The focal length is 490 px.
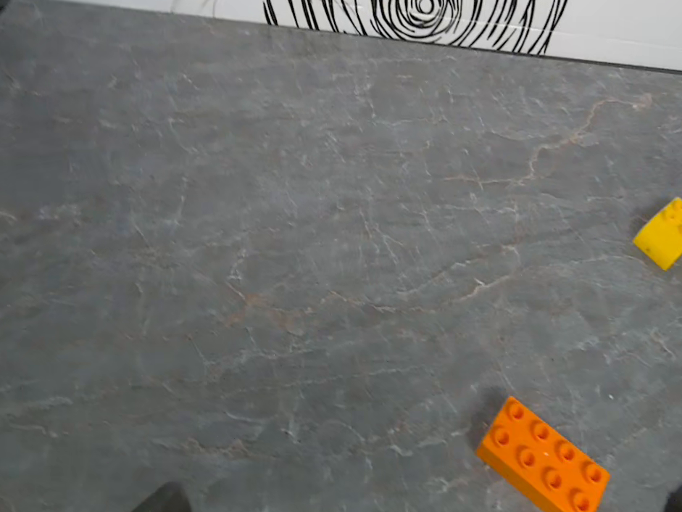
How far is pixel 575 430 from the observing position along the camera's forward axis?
0.273 metres

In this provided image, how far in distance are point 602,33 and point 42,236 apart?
535 mm

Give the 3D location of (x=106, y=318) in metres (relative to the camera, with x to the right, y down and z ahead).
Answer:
(-0.133, 0.033, 0.318)

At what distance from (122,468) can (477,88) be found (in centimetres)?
37.8

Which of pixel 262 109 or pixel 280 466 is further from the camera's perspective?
pixel 262 109

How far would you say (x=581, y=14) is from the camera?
1.541ft

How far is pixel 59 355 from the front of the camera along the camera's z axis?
30.6 centimetres

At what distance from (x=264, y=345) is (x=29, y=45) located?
33.9 cm

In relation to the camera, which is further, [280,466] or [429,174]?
[429,174]

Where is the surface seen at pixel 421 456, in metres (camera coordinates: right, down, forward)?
(0.046, 0.103, 0.269)

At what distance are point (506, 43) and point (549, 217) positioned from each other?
9.57 inches

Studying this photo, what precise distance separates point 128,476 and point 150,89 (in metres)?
0.283

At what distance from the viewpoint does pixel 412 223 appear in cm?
35.5

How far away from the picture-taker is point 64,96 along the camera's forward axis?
0.420 m

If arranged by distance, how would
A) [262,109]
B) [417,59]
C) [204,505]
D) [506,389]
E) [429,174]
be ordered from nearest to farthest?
[204,505] → [506,389] → [429,174] → [262,109] → [417,59]

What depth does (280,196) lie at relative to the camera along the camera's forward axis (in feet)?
1.207

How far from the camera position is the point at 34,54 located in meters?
0.447

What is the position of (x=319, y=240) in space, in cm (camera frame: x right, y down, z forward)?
(-1.2, -1.1, 34.7)

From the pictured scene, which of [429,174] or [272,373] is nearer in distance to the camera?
[272,373]

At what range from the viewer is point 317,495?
26.2 cm

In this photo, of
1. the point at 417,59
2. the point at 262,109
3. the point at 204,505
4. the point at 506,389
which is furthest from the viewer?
the point at 417,59

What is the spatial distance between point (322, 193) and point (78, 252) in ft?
0.517

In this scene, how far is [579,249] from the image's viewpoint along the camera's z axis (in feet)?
1.120
